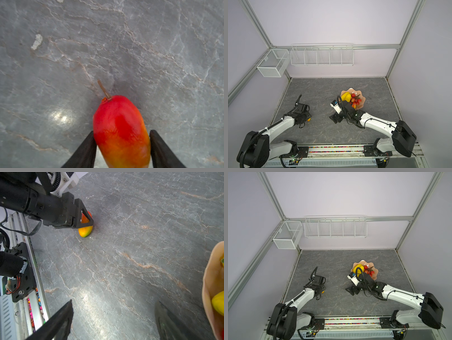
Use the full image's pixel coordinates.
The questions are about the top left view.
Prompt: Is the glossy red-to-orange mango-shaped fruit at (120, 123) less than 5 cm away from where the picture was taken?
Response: no

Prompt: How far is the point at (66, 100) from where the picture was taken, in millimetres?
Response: Roughly 106 mm from the viewpoint.

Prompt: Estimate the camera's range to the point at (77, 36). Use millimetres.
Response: 104 mm.

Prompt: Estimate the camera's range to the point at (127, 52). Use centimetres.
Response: Somewhere near 11.1 cm.

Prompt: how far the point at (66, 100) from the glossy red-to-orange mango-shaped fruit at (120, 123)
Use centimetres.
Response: Roughly 6.6 cm in a straight line.

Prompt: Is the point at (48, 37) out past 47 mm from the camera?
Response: yes

